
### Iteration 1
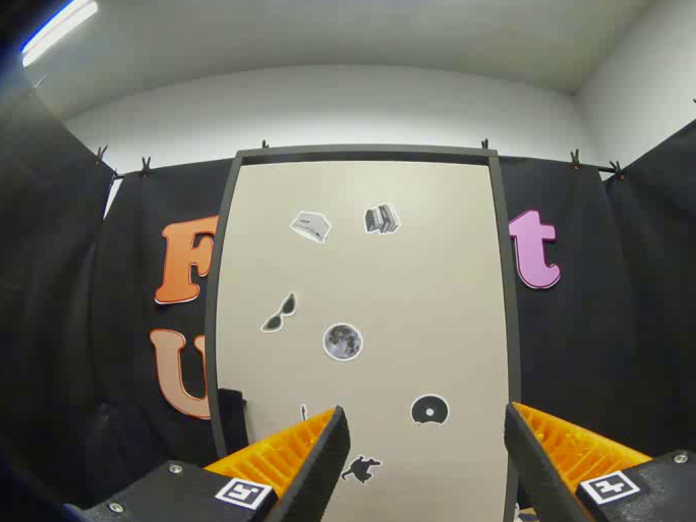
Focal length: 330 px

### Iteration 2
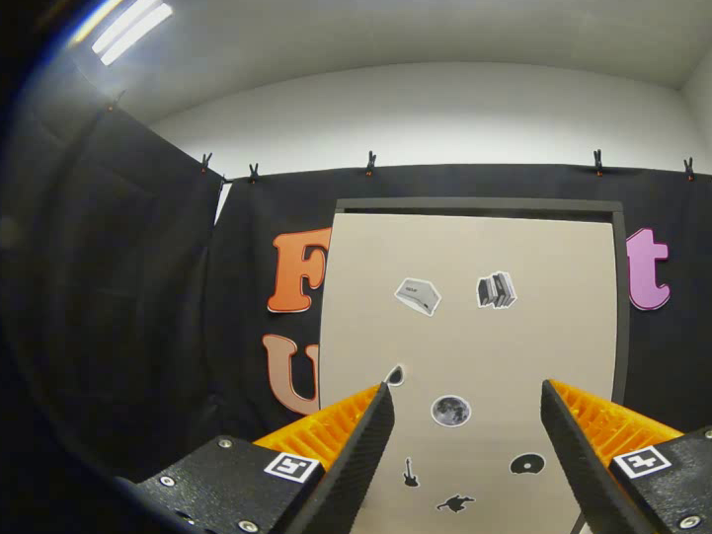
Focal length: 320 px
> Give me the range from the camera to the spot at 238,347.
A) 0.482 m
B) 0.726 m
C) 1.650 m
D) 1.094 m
D)
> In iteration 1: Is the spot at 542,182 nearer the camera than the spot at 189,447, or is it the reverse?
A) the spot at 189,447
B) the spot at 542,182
A)
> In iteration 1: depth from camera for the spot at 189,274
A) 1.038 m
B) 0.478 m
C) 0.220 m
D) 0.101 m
A)
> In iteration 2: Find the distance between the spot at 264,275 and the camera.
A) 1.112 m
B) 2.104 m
A)
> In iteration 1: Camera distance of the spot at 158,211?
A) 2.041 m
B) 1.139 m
B)
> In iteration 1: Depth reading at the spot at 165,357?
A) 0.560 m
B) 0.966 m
B)
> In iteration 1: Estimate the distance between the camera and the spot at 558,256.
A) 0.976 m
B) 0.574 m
A)
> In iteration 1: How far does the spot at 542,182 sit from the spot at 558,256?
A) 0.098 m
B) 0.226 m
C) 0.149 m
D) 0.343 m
D)
